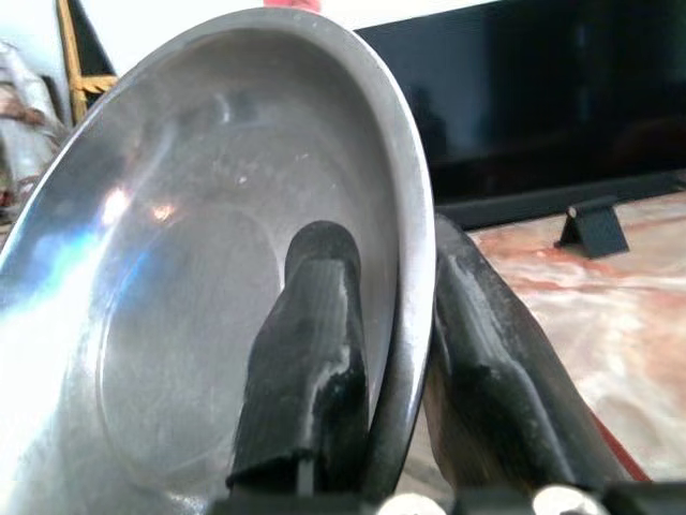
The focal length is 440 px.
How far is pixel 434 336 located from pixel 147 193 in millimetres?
152

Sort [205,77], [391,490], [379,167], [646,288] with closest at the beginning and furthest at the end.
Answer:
[391,490], [379,167], [205,77], [646,288]

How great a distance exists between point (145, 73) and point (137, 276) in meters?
0.077

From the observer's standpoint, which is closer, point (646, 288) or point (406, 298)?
point (406, 298)

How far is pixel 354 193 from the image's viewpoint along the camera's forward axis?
0.112 meters

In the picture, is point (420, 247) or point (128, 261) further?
point (128, 261)

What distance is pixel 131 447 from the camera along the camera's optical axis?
140mm

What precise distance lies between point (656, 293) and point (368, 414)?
507mm

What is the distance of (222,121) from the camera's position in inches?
6.29

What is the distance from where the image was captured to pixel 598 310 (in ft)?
1.449

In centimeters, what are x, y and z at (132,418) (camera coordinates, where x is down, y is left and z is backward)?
(5.6, 7.0, -14.5)

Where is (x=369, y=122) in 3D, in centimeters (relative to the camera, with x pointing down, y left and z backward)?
(-2.8, -0.6, -9.3)

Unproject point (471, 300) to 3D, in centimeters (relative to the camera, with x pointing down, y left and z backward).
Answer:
(0.7, -1.9, -6.4)

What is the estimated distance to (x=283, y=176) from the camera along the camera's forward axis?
5.43 inches

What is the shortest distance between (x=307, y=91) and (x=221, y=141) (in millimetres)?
47

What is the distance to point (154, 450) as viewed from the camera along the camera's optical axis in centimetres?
13.4

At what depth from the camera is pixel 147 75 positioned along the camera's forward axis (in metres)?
0.160

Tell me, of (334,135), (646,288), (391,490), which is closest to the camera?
(391,490)

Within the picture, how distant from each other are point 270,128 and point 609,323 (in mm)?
416

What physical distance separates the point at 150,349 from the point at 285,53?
4.28 inches

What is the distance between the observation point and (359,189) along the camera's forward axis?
0.110 m

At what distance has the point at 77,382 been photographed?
0.164m

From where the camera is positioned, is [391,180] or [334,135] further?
[334,135]
